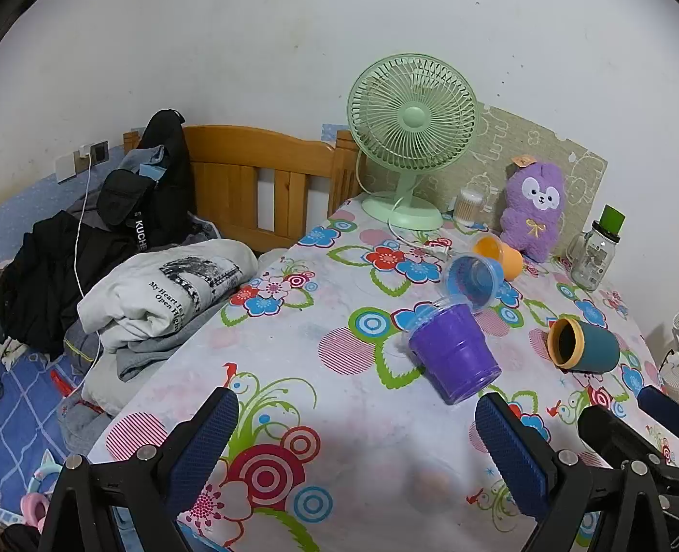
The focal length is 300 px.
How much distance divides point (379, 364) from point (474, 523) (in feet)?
0.57

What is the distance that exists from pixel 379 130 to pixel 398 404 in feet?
1.35

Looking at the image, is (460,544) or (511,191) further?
(511,191)

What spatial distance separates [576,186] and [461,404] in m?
0.62

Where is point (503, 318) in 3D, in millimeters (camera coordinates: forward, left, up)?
(358, -224, -54)

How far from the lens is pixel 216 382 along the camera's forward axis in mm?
236

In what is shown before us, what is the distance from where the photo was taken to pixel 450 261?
1.225 feet

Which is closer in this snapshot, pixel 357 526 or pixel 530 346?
pixel 357 526

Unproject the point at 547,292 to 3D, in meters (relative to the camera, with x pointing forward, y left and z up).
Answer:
(0.439, -0.372, -0.020)

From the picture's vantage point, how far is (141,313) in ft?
1.30

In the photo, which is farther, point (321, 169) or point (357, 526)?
point (321, 169)

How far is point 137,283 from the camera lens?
0.41 m

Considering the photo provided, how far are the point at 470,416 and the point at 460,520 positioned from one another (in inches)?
3.97

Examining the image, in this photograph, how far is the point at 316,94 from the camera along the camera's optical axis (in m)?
0.64

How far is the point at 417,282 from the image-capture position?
0.41m

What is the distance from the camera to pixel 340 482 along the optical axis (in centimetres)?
17.6

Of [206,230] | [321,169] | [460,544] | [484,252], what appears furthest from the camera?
[206,230]

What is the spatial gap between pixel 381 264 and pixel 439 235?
19.4cm

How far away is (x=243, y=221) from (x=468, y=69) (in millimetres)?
745

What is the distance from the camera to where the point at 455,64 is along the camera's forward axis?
1.636 feet

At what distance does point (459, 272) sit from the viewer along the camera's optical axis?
379mm

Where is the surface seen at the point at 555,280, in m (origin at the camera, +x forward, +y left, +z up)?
(0.483, -0.432, 0.002)

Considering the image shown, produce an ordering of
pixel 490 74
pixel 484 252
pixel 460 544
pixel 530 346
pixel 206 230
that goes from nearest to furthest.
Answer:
pixel 460 544
pixel 530 346
pixel 484 252
pixel 490 74
pixel 206 230
